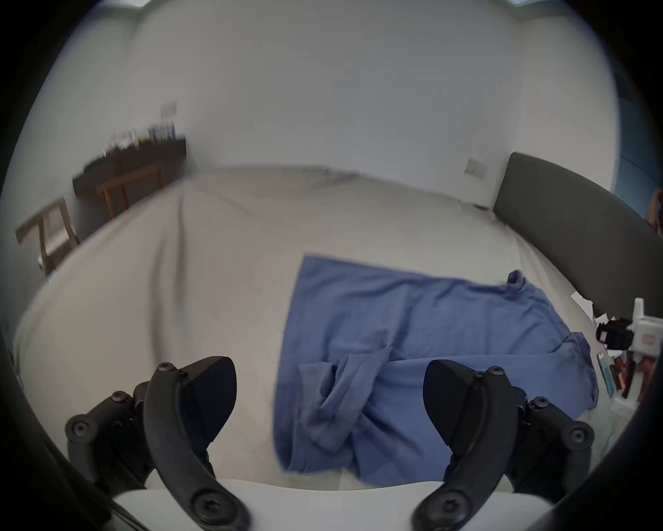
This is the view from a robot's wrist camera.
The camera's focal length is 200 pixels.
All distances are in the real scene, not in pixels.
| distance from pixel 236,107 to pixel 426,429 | 149.2 centimetres |
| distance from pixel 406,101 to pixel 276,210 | 100.9 centimetres |
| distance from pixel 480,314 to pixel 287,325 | 33.5 centimetres |
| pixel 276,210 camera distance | 53.7 centimetres |
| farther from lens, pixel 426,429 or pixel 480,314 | Pixel 480,314 |
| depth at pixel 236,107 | 84.5 centimetres |
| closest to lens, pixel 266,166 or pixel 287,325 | Pixel 287,325 |
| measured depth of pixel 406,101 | 81.1 centimetres |
